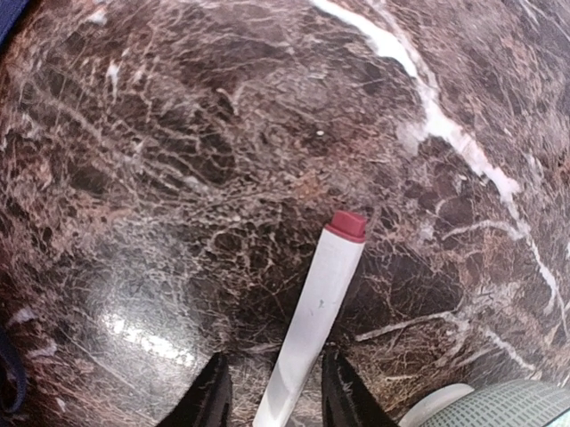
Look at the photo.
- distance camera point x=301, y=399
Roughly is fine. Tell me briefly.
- Around 11 cm.
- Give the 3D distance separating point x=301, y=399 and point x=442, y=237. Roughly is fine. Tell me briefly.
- Somewhere around 8 cm.
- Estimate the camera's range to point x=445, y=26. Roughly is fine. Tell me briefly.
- Maybe 8 cm.
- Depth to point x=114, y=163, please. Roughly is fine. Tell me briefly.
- Somewhere near 8 cm.
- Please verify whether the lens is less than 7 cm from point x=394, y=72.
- No
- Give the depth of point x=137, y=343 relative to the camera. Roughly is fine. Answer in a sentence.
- Point x=137, y=343 sits about 9 cm away.
